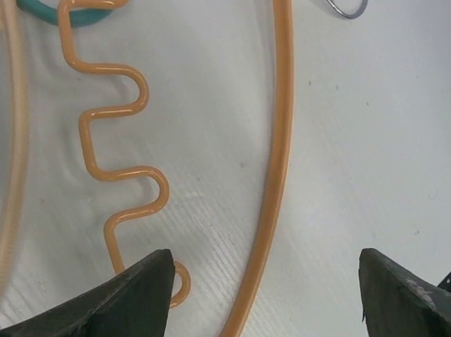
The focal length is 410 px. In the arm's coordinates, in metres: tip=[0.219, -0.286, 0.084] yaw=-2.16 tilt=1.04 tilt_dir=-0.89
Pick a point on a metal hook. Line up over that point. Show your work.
Metal hook: pixel (351, 16)
Going straight down, the gripper lands at: (204, 253)
Offset right in the image ≈ 0.097 m
Offset up in the image ≈ 0.153 m
Image right, in the arm's axes = (cos(yaw), sin(yaw)) = (cos(-2.16), sin(-2.16)) = (-0.556, -0.831)
Image up, in the arm's axes = (-sin(yaw), cos(yaw)) = (0.831, -0.556)
Move = offset right × image right + offset up × image up = 0.097 × (-0.556, -0.831) + 0.153 × (0.831, -0.556) = (0.073, -0.166) m
Target = tip + move = (0.219, -0.286) + (0.073, -0.166) = (0.292, -0.452) m
Length of the move = √(0.073² + (-0.166)²) = 0.181 m
Already lined up (within 0.02 m)? 0.181 ≥ 0.02, so no
